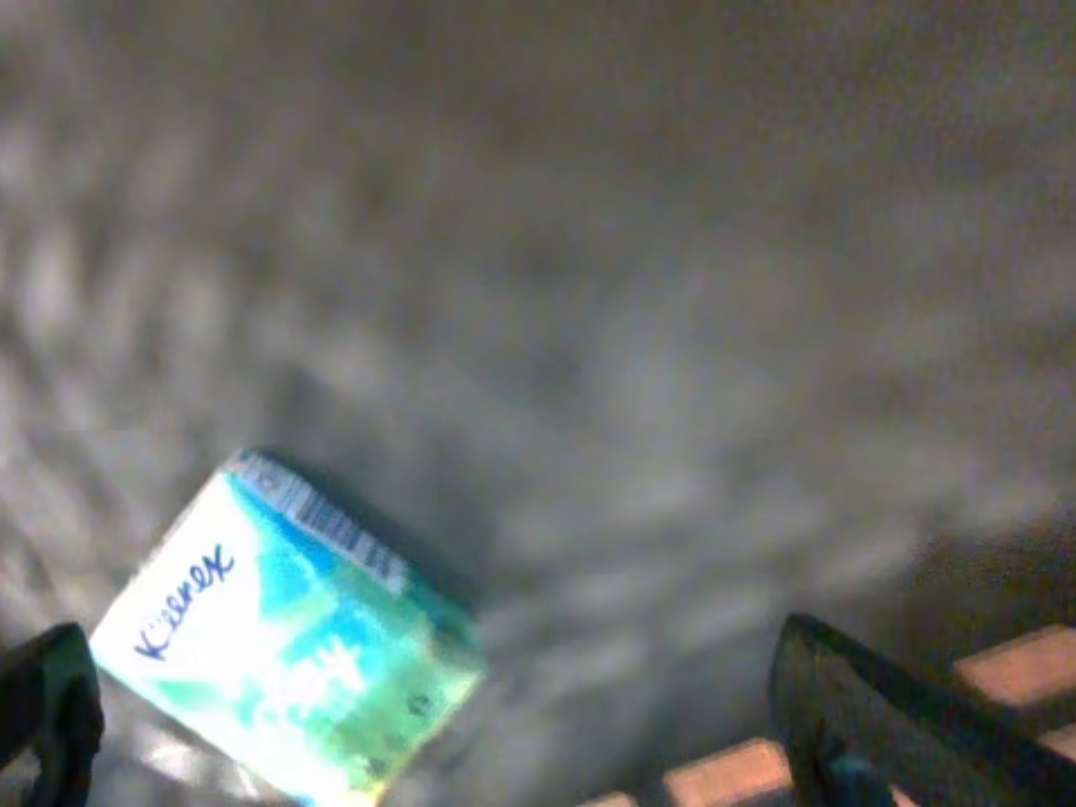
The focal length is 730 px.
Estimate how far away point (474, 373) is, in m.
0.169
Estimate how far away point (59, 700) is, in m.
0.084
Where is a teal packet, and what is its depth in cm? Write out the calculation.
Location: (281, 635)
Edge pixels: (163, 541), (422, 741)
Size in pixels = √((422 − 163)² + (741 − 541)²) = 327 px
True size ≈ 7.1 cm
Distance = focal length × true size / size in pixels = 730 × 7.1 / 327 = 15.9 cm
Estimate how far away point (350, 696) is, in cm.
15.6
